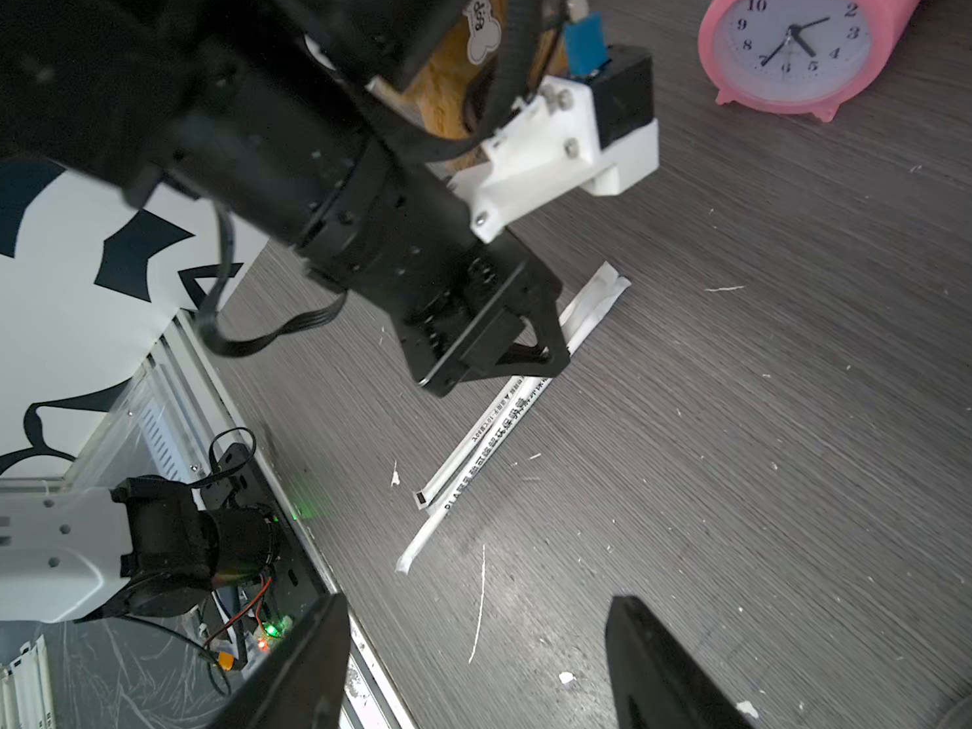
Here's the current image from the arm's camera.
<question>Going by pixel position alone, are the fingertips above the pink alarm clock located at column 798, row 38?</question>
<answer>no</answer>
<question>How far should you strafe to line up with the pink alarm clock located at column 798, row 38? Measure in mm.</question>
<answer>right by 183</answer>
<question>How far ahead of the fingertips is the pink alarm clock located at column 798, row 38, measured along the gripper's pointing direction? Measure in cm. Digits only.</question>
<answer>25.2</answer>
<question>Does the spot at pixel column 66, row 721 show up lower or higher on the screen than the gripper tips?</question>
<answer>lower</answer>
